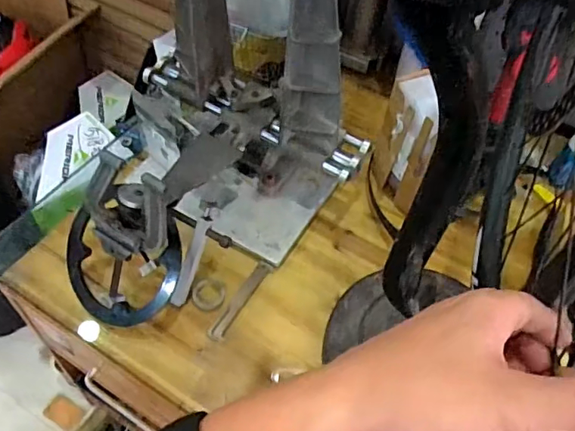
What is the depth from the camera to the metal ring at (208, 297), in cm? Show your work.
Opposite edges: (191, 294), (225, 294)
Physical span across the view ≈ 4.8 cm
Span in the image = 225 - 191 = 34 px
Focal length ≈ 520 px
Depth = focal length × physical span / span in the image = 520 × 4.8 / 34 = 73.4 cm
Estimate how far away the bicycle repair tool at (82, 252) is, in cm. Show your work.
Opposite edges: (83, 206), (151, 318)
Physical span across the view ≈ 16.3 cm
Span in the image = √((151 - 83)² + (318 - 206)²) = 131 px
Depth = focal length × physical span / span in the image = 520 × 16.3 / 131 = 64.7 cm
